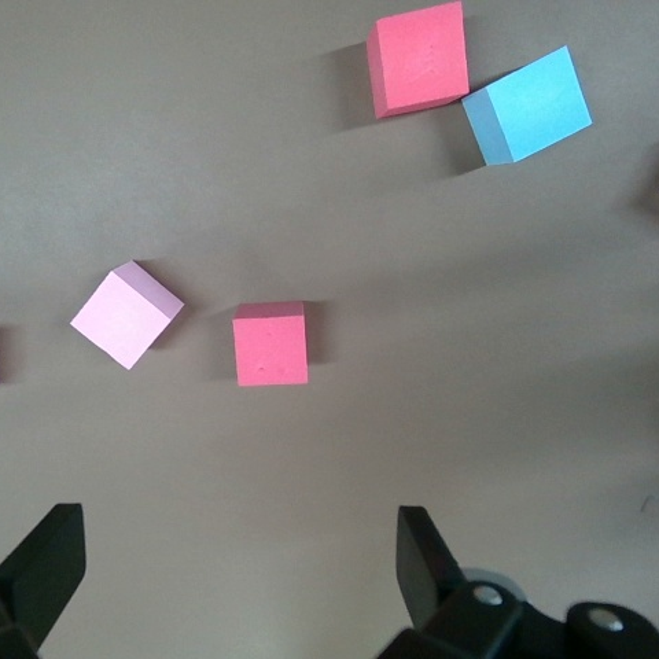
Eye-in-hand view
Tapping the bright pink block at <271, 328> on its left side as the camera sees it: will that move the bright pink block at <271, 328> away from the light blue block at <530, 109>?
no

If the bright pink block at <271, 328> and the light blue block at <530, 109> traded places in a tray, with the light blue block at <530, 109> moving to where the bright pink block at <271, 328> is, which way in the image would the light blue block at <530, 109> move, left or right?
left

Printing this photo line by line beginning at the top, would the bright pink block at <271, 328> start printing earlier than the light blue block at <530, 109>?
no

